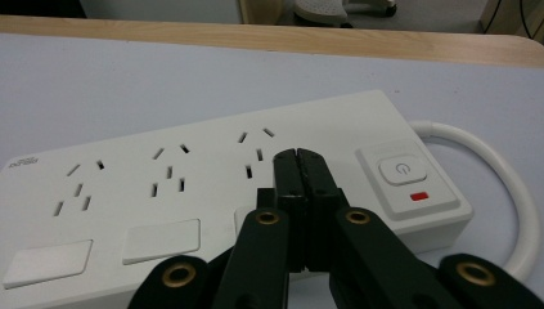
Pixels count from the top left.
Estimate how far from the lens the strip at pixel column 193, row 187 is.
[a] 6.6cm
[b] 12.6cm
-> [b] 12.6cm
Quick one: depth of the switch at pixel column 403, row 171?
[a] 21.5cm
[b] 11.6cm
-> [b] 11.6cm
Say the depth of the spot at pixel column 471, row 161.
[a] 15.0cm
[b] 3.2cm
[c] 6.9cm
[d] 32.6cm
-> [a] 15.0cm
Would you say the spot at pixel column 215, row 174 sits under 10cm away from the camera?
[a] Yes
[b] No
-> [b] No
